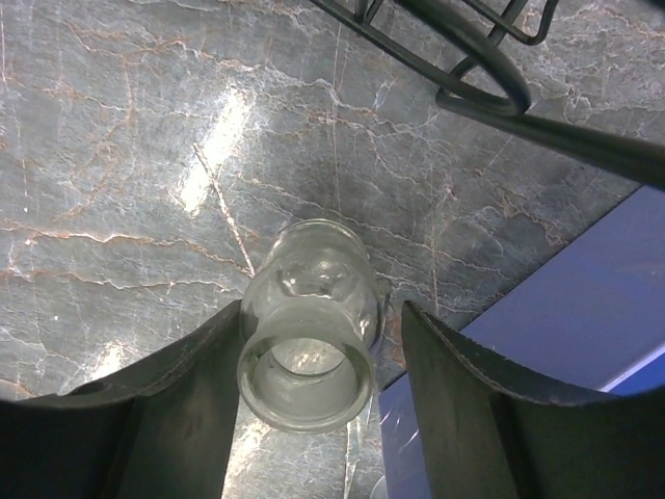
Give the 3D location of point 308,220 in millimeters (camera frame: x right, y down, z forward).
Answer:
(-9, -12, 170)

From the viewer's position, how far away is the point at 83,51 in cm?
15.0

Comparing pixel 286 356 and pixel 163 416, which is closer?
pixel 163 416

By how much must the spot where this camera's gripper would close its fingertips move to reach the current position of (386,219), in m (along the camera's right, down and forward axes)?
(0.025, -0.033, 0.021)

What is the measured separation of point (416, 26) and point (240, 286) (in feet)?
0.41

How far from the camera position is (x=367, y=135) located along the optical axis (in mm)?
159

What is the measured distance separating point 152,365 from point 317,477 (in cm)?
16.3

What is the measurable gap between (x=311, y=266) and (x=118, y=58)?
0.357 feet

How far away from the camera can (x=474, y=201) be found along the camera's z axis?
0.17 m

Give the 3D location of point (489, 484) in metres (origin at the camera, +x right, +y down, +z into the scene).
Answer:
(0.028, 0.041, 0.071)

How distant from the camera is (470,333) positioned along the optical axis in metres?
0.18

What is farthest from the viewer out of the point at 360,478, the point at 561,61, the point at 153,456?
the point at 360,478

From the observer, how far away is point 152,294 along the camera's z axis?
7.15 inches

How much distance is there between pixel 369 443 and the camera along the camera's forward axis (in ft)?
0.68

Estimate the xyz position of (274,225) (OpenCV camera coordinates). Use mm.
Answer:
(-23, -11, 171)

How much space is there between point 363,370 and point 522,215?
0.333ft

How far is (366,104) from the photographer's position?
0.510 ft

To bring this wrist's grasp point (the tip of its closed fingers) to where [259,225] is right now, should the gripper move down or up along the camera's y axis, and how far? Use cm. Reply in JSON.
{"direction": "up", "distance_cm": 3.1}

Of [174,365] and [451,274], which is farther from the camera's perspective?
[451,274]

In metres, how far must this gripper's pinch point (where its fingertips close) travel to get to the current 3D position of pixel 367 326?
0.03

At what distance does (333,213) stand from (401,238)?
0.03m

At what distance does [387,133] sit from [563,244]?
90 mm

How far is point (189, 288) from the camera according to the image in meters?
0.18

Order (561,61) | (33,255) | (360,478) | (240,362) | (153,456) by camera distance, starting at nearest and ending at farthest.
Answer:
1. (153,456)
2. (240,362)
3. (561,61)
4. (33,255)
5. (360,478)

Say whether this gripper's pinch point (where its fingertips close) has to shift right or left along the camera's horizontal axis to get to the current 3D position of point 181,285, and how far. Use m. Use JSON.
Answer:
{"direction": "left", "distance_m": 0.064}

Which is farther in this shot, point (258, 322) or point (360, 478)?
point (360, 478)

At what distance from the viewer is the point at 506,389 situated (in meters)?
0.07
